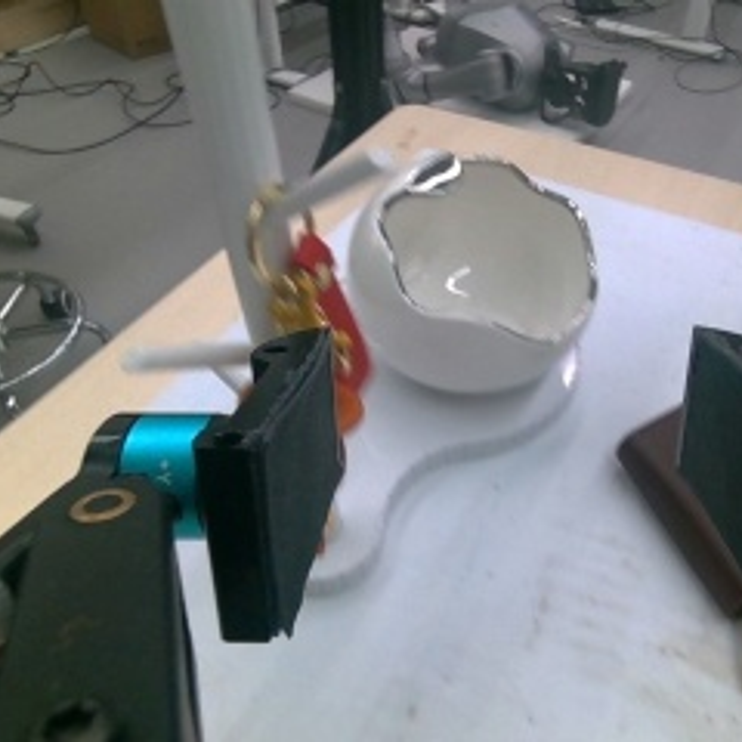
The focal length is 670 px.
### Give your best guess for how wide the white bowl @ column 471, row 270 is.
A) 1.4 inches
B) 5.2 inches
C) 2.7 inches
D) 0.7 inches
B

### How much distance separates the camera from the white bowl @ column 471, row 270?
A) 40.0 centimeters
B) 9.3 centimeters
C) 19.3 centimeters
A

